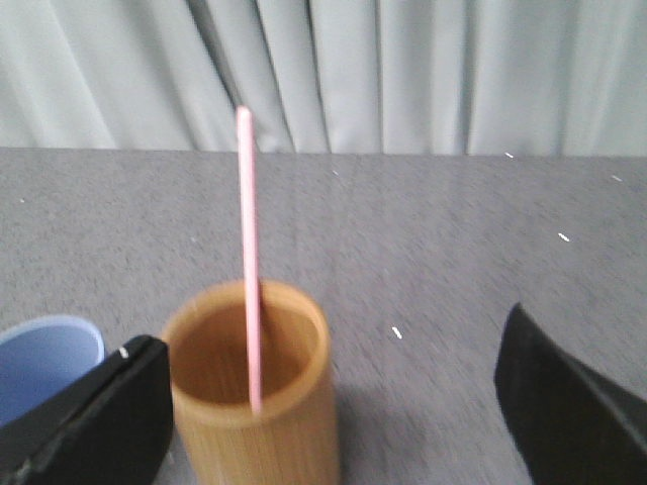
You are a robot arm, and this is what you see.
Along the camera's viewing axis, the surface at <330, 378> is 23.3 cm out.
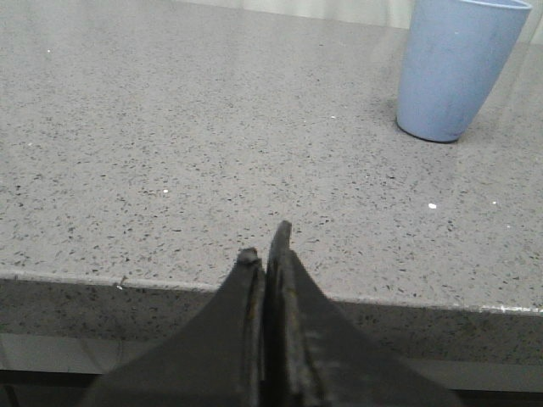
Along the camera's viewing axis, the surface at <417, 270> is 20.9 cm out.
